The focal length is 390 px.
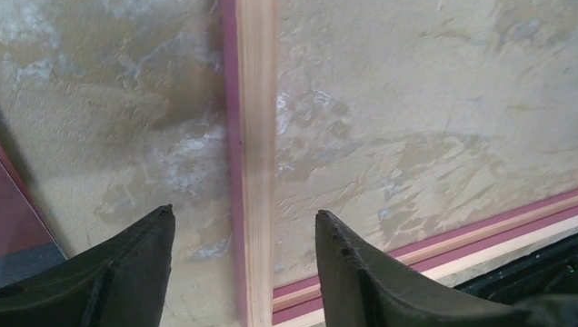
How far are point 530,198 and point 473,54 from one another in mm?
172

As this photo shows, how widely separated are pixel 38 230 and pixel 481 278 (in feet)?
1.203

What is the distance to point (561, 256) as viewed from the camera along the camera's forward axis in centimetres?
41.3

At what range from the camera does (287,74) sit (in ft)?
0.558

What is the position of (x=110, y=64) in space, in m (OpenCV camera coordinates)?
(-0.065, -0.036, 0.137)

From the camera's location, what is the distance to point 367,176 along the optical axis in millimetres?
227

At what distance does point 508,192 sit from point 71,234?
0.294m

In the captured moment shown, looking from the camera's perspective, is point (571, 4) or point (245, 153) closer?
point (245, 153)

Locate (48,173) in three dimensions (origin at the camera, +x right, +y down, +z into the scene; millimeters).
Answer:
(-95, 4, 148)

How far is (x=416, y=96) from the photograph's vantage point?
0.688ft

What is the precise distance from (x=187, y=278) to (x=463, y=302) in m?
0.172

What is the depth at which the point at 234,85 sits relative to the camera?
6.23 inches

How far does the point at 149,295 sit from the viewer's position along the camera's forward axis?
11.1 centimetres

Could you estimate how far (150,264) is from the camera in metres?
0.110

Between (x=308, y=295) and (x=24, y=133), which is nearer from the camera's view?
(x=24, y=133)

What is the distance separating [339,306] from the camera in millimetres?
104

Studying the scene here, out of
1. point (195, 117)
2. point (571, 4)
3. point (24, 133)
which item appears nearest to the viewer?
point (24, 133)

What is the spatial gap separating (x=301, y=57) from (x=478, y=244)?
0.246 meters

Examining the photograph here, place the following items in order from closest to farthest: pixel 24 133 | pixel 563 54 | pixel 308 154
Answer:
1. pixel 24 133
2. pixel 308 154
3. pixel 563 54

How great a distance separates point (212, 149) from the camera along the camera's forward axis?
175 mm

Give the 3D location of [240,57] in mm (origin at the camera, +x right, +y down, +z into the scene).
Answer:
(-19, -41, 150)

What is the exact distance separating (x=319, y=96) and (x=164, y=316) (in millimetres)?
151

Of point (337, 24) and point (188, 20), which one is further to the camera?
point (337, 24)
